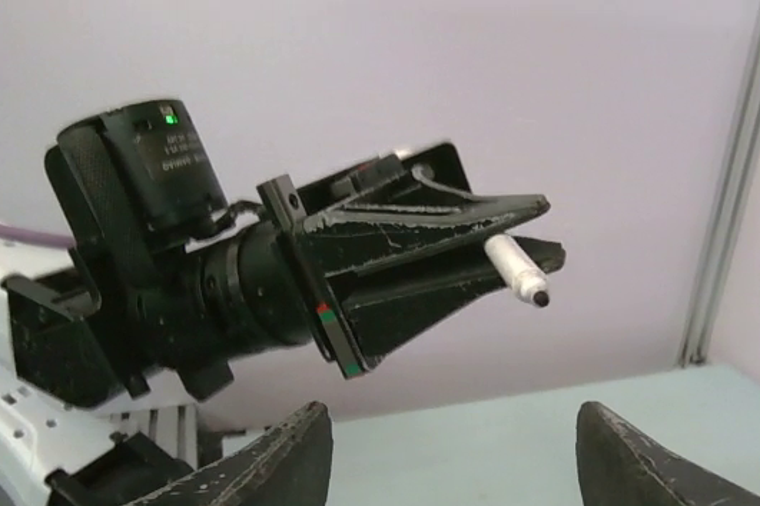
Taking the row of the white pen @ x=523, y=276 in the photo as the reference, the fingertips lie below it.
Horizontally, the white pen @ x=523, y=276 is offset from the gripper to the right.
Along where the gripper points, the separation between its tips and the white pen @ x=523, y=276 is 4 cm.
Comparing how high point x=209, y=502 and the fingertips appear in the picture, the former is lower.
